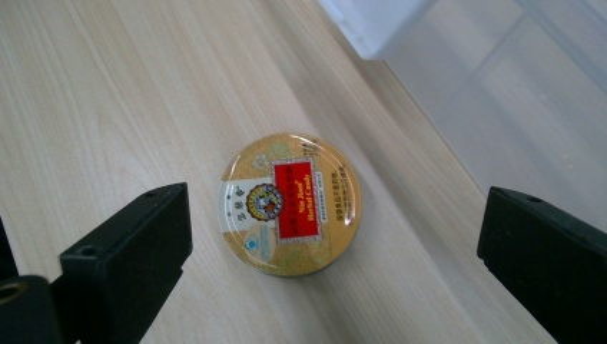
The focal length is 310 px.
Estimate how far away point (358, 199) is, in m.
0.149
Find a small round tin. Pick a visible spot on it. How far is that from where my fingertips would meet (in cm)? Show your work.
Where the fingertips would meet: pixel (327, 195), depth: about 11.2 cm
Small round tin: pixel (289, 202), depth: about 14.8 cm
Ahead = object depth - fingertip depth = 14.8 - 11.2 = 3.6 cm
Right of the fingertips: about -1.5 cm
Down from the fingertips: about 0.6 cm
Straight-line distance = sqrt(ahead^2 + right^2 + down^2) = sqrt(3.6^2 + (-1.5)^2 + 0.6^2) = 3.9 cm
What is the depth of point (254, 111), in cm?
18.6
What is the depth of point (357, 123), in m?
0.184
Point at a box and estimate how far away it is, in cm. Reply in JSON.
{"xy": [500, 92], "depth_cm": 18.9}
